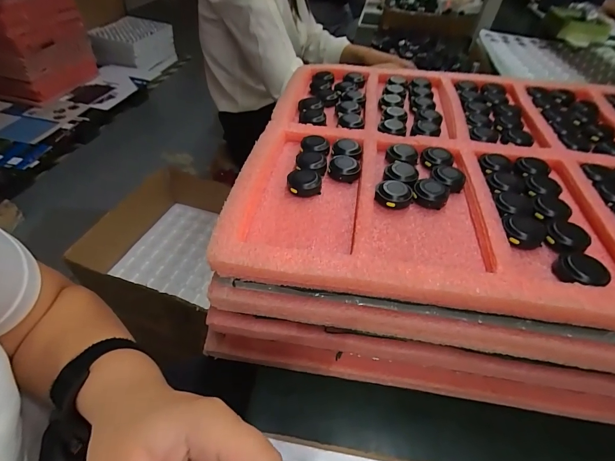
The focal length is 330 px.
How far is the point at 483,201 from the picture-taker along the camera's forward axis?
0.895 ft

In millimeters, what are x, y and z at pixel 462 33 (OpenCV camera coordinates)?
(476, -605, 1013)

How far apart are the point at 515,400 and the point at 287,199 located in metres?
0.284

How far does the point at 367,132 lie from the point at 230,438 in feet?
0.963

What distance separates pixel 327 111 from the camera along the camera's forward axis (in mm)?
394

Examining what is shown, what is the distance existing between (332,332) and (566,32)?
4.763 ft

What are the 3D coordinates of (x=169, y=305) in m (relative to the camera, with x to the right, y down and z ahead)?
(-0.279, 0.151, 0.668)

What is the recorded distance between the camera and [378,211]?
10.91 inches

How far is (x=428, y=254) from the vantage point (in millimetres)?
244

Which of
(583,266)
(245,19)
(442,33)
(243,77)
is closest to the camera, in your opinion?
(583,266)

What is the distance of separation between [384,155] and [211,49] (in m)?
0.679

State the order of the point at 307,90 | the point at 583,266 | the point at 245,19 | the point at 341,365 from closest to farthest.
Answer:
the point at 583,266, the point at 341,365, the point at 307,90, the point at 245,19

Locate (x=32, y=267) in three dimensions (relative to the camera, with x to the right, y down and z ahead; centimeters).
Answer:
(-23.3, 3.1, 27.9)

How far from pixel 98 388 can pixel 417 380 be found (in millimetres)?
266

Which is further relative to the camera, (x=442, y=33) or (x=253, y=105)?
(x=442, y=33)

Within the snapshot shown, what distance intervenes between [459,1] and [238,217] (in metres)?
1.182

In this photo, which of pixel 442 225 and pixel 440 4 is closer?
pixel 442 225

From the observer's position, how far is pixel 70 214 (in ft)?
5.651

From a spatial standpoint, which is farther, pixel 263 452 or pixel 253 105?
pixel 253 105

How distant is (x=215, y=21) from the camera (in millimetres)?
735

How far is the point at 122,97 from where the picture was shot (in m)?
1.986

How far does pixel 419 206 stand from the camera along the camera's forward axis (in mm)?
281

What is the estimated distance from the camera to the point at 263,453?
0.506ft
